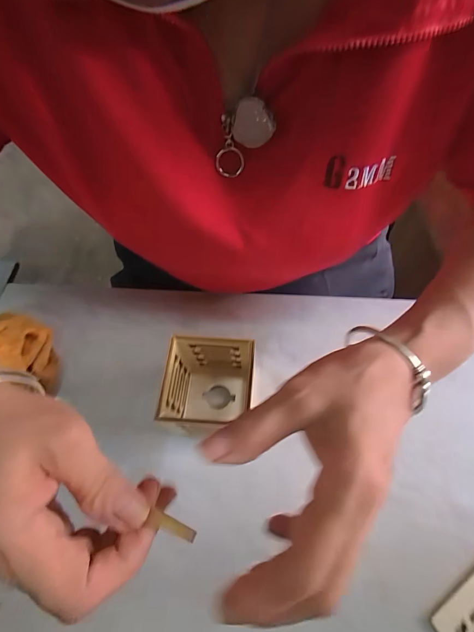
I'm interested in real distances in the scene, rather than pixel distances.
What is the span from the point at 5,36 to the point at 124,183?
0.281ft

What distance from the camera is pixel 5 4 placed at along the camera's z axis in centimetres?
15.1

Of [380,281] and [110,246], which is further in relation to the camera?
[110,246]

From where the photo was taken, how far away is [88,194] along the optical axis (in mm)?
235

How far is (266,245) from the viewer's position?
247mm

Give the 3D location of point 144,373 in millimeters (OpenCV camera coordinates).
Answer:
(-96, 60, 332)

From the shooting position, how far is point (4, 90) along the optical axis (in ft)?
0.59

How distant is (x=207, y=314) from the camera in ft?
1.16

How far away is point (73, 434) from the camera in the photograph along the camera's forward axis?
151 mm

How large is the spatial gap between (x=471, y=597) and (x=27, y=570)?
0.981 ft

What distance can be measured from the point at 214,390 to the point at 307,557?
0.19 metres

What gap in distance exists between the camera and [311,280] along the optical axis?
14.33 inches

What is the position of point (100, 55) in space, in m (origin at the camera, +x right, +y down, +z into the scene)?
(-0.073, -0.139, 0.166)

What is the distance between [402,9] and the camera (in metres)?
0.14

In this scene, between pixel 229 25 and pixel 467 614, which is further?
pixel 467 614

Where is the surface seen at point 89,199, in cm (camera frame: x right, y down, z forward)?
(-11.1, -8.9, 23.9)

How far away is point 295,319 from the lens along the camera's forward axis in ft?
1.13

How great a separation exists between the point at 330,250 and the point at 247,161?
9.7 centimetres

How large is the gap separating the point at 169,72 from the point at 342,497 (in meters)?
0.23

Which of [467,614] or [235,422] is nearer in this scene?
[235,422]

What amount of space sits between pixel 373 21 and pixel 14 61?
0.18 metres

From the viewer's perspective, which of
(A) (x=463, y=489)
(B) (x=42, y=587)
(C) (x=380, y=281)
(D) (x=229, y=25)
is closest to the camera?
(B) (x=42, y=587)

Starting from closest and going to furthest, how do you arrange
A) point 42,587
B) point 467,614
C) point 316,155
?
point 42,587, point 316,155, point 467,614
